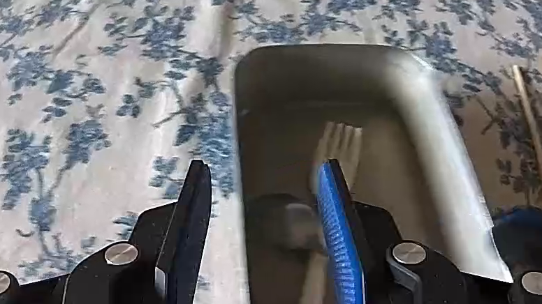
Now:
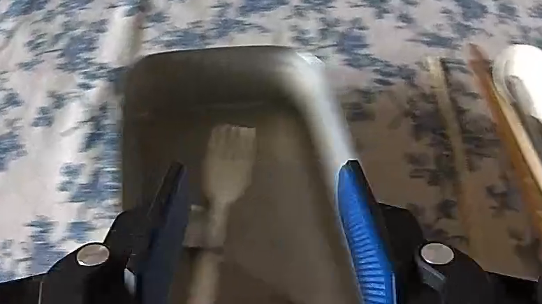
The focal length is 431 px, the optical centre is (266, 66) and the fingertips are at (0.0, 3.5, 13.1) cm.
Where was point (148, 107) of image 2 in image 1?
[252, 102]
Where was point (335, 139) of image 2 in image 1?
[448, 144]
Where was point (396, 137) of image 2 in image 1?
[486, 143]
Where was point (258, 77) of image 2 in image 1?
[365, 76]
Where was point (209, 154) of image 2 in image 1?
[317, 153]
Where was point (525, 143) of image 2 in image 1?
out of view
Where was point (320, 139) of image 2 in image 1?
[428, 143]
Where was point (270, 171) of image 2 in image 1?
[372, 173]
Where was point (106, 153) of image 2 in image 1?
[201, 148]
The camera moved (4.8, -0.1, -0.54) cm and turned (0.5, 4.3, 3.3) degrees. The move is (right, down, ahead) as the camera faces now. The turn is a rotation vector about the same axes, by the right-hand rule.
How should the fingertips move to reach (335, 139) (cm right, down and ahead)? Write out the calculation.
In image 1: (448, 144)
Lens distortion: too large to triangulate
Estimated depth: about 23.8 cm
Right of the camera = (x - centre x) * depth / focal length = (335 - 266) * 23.8 / 431 = 3.8 cm
Down from the camera = (y - centre y) * depth / focal length = (139 - 66) * 23.8 / 431 = 4.0 cm
Offset = (right, down, depth) - fingertips = (3.8, 4.0, 23.8) - (0.0, 3.5, 13.1) = (3.8, 0.5, 10.7) cm
Would closing now pinch that exact spot? no
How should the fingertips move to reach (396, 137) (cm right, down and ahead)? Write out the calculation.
In image 1: (486, 143)
Lens distortion: too large to triangulate
Estimated depth: about 29.5 cm
Right of the camera: about 9.3 cm
Down from the camera: about 5.1 cm
Offset = (right, down, depth) - fingertips = (9.3, 5.1, 29.5) - (0.0, 3.5, 13.1) = (9.3, 1.6, 16.4) cm
Would closing now pinch that exact spot? no
